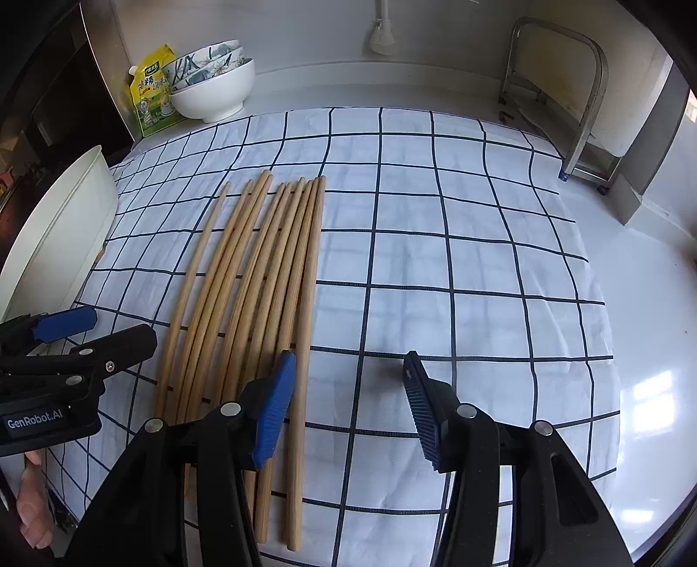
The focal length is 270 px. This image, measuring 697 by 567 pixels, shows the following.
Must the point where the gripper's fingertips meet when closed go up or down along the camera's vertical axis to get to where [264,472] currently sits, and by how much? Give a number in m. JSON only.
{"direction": "down", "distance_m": 0.047}

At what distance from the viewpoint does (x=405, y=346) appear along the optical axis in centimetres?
13.2

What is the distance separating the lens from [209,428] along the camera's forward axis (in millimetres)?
66

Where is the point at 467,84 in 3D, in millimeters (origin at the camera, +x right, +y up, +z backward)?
(185, 334, -291)

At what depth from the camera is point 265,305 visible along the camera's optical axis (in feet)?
0.474

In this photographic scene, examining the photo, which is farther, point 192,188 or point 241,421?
point 192,188

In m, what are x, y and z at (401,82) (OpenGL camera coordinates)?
(0.081, 0.335, -0.312)

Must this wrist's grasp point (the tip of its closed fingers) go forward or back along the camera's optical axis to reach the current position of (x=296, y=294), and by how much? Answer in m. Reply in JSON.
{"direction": "forward", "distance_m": 0.020}

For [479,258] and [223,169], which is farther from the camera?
[223,169]

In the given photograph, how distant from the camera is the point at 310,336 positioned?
13.9 cm

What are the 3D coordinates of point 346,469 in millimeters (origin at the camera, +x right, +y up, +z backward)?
(-2, -80, -106)

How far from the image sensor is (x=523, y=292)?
139mm

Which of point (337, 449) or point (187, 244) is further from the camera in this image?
point (187, 244)

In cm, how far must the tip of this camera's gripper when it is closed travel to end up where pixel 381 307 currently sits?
3.8

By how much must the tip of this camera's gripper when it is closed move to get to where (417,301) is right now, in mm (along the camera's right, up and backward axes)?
(36, 35, -14)

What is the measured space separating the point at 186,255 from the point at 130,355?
98 mm

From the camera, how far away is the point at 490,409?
11.2cm

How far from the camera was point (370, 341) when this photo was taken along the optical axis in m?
0.136

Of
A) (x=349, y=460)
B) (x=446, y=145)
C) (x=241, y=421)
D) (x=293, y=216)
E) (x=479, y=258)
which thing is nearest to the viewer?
(x=241, y=421)

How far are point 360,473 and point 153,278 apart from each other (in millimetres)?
193

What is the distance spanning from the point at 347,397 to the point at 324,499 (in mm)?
53

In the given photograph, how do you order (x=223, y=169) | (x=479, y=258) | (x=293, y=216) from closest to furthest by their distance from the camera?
1. (x=479, y=258)
2. (x=293, y=216)
3. (x=223, y=169)

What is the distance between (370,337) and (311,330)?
0.103ft

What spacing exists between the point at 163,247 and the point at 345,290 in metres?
0.157

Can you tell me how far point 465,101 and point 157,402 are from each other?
0.478 metres

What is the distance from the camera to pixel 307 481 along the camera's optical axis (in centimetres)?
10.4

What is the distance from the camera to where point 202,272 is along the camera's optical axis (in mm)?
164
